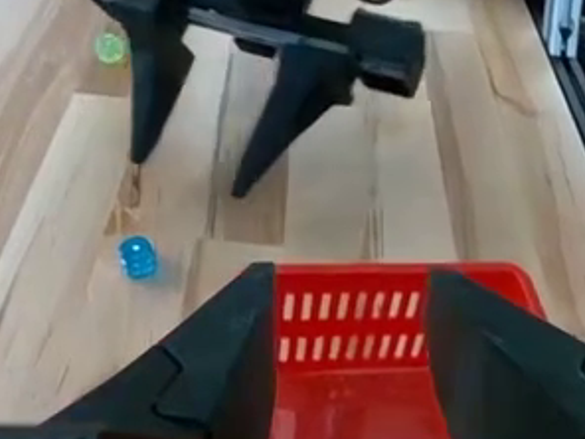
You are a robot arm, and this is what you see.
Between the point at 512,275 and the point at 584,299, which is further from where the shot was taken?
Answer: The point at 584,299
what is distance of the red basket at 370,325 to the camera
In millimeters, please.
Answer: 263 mm
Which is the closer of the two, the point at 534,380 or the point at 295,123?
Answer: The point at 534,380
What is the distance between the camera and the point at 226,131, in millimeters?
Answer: 375 mm
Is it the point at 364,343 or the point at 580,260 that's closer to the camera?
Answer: The point at 364,343
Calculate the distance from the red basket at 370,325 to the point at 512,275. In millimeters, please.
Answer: 59 mm
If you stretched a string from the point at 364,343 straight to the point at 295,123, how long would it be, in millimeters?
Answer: 106 mm
